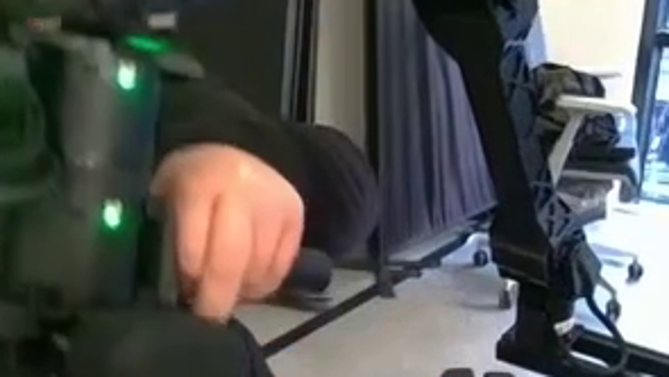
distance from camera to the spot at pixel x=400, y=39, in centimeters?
272.5 centimeters or so.
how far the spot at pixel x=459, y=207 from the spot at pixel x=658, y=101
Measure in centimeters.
Close to 113.7 centimeters.
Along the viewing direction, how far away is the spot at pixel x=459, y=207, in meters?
About 3.039 meters from the camera.
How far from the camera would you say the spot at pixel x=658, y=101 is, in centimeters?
That's 332.4 centimeters.
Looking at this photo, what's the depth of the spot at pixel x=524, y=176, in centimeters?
56.6 centimeters, roughly.
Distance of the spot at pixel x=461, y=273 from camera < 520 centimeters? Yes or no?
Yes.
